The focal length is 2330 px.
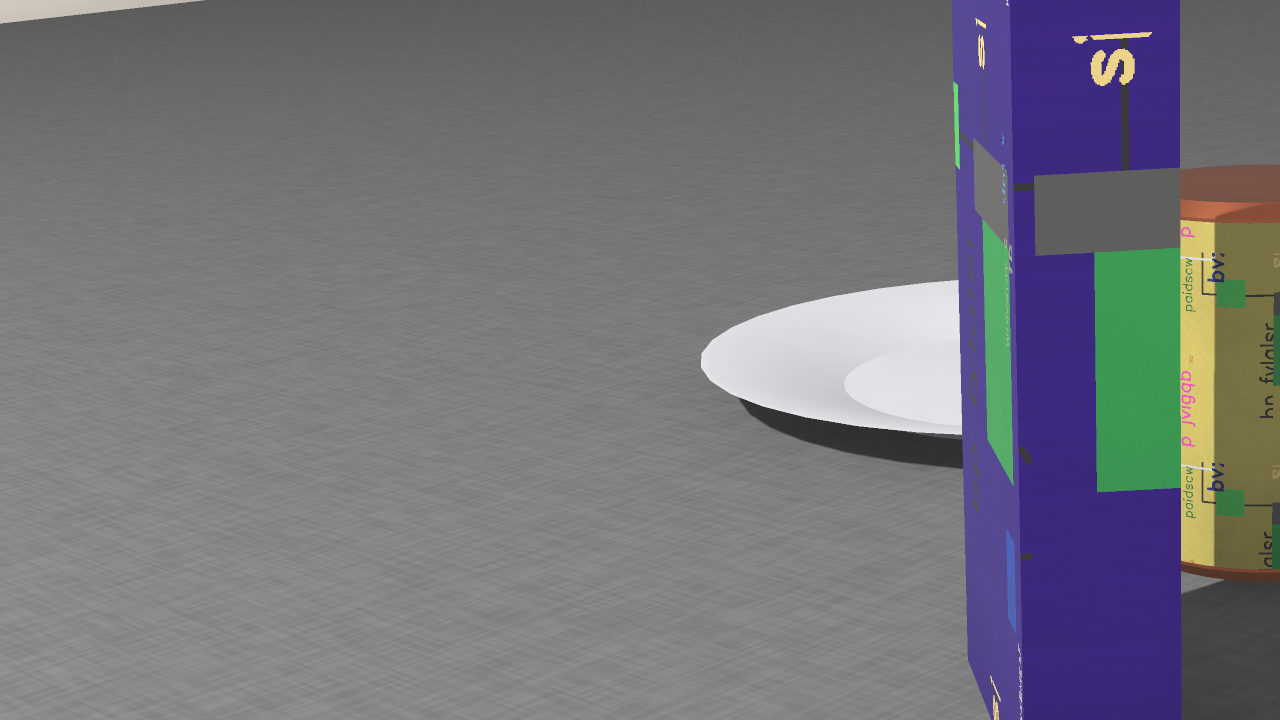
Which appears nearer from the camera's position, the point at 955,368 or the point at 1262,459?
the point at 1262,459

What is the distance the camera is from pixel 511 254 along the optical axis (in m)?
1.23

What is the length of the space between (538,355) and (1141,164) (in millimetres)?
525

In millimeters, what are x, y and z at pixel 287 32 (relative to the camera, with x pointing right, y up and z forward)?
(-394, 366, 2605)

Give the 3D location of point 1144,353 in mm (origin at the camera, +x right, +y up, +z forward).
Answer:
(109, 1, 504)

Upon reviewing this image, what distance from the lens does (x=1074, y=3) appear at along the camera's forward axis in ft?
1.60

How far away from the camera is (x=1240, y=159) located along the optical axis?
4.568 feet

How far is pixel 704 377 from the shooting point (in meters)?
0.94

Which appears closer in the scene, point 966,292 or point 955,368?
point 966,292

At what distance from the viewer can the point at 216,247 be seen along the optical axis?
1.30 metres

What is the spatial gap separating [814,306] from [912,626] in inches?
13.75

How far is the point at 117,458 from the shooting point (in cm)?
87.0

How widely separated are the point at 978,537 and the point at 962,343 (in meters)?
0.05

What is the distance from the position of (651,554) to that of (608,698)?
0.12m

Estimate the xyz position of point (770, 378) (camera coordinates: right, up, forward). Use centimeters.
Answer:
(4.9, -0.7, 88.3)

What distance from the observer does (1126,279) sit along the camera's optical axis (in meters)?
0.50

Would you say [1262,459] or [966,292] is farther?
[1262,459]

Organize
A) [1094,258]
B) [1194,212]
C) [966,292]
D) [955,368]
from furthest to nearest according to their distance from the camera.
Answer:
[955,368], [1194,212], [966,292], [1094,258]

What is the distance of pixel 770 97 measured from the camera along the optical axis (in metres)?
1.80

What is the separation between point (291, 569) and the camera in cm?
72.9

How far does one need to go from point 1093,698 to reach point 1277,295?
0.17 meters

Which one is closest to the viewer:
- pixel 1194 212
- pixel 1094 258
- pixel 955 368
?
pixel 1094 258

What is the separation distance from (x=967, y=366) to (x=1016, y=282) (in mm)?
89
